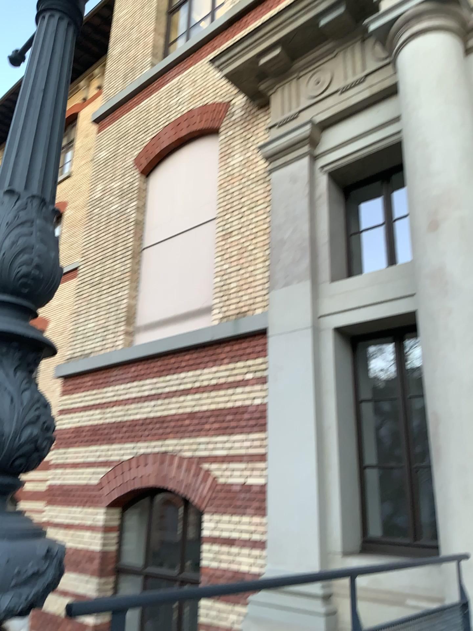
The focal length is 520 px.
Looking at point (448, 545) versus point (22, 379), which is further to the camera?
point (448, 545)

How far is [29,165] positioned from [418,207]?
3.11 meters

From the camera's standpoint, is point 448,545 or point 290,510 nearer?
point 448,545

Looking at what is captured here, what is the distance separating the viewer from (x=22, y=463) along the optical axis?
103 centimetres

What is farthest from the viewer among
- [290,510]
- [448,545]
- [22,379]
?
[290,510]

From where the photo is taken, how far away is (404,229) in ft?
15.8

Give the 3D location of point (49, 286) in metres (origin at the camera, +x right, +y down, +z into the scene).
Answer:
(-0.43, -0.05, 1.22)

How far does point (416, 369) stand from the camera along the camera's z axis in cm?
469

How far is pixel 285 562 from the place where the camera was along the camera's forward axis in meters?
4.46

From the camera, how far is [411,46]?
4.23m

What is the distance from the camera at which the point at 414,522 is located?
4.32 metres

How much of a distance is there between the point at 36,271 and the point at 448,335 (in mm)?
2791

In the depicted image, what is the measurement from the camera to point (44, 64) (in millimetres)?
1386

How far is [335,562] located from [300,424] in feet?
3.79

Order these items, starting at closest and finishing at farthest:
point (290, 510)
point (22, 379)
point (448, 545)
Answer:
point (22, 379) → point (448, 545) → point (290, 510)

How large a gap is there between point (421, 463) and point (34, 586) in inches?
160

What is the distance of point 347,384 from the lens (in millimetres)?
4910

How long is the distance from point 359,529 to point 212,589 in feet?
11.8

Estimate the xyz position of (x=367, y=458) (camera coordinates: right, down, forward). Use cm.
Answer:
(118, 134, 472)

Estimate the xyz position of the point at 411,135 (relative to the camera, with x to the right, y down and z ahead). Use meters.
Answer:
(1.34, -1.32, 4.00)

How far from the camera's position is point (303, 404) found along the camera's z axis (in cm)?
485

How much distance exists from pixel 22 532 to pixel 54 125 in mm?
941

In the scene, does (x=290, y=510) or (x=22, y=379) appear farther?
(x=290, y=510)
